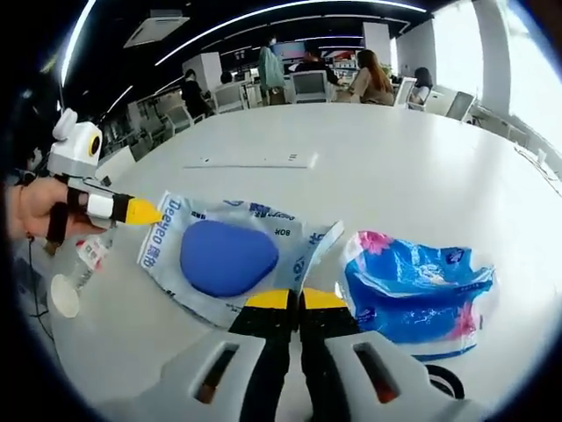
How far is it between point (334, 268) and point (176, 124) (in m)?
3.43

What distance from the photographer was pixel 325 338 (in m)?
0.06

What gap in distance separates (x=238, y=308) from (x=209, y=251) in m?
0.07

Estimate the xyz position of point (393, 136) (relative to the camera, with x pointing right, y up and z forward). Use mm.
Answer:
(241, 159, 371)

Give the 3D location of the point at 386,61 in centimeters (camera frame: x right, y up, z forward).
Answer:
(268.9, 403.2, 357.0)

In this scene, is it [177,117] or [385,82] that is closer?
[385,82]

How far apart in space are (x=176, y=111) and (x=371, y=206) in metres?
3.32

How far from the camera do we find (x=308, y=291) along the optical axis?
0.319 feet

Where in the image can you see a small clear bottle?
(75, 272)

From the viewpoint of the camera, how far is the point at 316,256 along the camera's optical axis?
13.1 cm

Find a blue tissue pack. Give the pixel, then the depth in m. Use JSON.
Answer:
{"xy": [413, 286], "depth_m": 0.101}

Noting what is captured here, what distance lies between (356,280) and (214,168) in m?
0.33

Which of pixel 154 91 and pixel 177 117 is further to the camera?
pixel 154 91

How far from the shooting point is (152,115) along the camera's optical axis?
11.179 ft

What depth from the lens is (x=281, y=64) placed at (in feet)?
7.54

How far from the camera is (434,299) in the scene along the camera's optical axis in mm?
92

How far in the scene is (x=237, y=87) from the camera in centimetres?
236.8

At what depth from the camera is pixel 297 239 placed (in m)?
0.16

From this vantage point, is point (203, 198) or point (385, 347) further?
point (203, 198)
